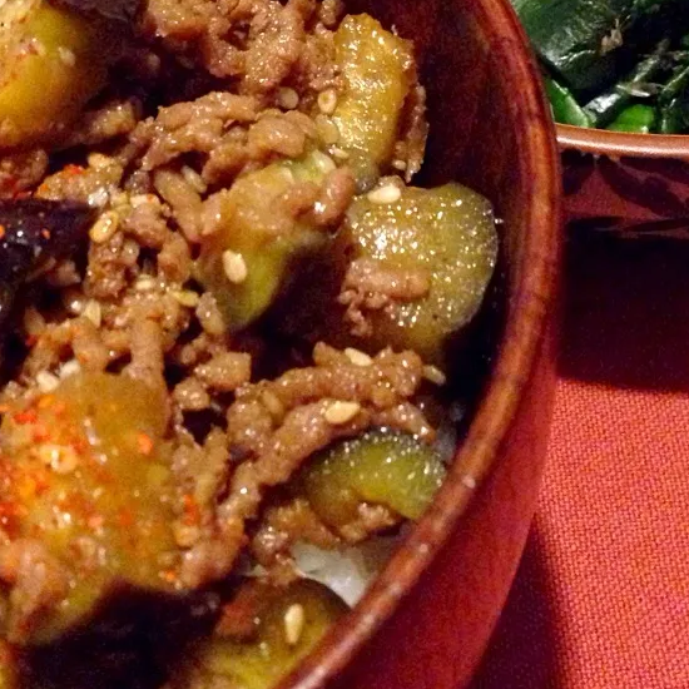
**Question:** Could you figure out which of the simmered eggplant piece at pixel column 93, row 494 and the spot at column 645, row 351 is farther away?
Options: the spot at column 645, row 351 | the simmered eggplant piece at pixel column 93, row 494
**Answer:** the spot at column 645, row 351

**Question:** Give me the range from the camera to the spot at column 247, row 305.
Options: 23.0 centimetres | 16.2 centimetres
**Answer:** 23.0 centimetres

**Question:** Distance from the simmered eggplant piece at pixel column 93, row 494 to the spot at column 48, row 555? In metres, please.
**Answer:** 0.009 metres.

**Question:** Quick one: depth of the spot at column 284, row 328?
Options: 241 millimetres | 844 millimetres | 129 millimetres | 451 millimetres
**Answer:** 241 millimetres

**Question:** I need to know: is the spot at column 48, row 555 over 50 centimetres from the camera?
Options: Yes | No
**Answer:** No

